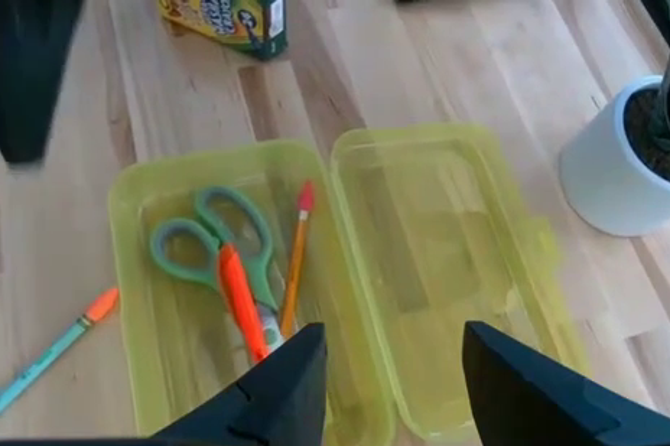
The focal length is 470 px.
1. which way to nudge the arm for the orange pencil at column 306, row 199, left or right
left
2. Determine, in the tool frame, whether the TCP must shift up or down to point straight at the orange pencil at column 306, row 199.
down
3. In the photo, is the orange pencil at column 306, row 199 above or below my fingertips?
Above.
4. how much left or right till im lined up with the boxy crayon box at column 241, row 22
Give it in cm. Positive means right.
-10
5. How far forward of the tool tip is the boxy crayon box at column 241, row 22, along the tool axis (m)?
0.30
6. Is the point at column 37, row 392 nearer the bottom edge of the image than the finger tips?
Yes.
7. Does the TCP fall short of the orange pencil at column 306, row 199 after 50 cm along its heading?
No.
